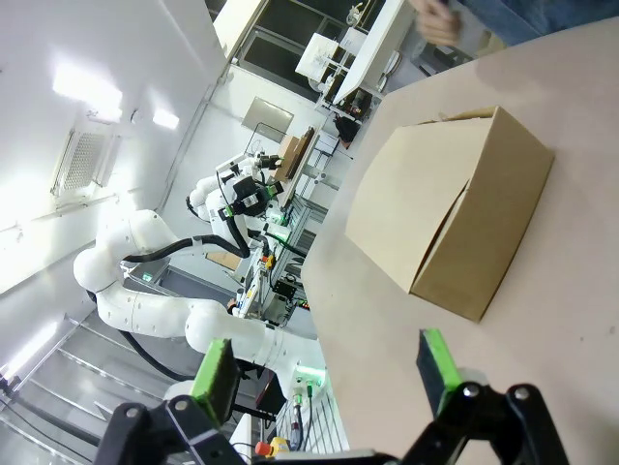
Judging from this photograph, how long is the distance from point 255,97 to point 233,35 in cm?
112.0

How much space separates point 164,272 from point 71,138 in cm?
412.0

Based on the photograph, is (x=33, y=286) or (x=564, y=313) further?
(x=33, y=286)

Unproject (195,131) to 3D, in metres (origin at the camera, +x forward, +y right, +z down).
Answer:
(5.412, -1.886, -1.797)

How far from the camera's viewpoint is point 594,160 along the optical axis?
0.743ft

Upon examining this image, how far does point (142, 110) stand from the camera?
3255 millimetres

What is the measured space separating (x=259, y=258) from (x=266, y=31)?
4352mm

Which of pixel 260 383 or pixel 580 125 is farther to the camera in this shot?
pixel 260 383

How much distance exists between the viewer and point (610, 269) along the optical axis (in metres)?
0.184

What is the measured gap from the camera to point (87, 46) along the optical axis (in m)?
1.802

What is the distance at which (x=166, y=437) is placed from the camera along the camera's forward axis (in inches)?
3.61

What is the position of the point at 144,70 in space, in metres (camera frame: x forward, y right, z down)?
(2.820, -1.576, -1.617)

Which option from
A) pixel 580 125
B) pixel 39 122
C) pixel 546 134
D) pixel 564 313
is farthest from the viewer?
pixel 39 122

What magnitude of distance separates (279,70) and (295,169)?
386.2 cm

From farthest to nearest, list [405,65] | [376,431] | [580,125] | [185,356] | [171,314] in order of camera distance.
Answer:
[185,356]
[405,65]
[171,314]
[376,431]
[580,125]

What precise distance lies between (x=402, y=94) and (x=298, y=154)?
1473 mm

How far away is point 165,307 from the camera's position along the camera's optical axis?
801 mm

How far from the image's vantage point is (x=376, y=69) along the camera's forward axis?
5.129 feet

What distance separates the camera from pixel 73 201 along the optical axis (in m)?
2.595

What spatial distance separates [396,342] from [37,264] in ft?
9.899

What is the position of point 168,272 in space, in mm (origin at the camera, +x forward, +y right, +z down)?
(5953, -2540, 593)

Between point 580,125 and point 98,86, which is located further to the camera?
point 98,86

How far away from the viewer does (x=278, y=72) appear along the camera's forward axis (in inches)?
211.96
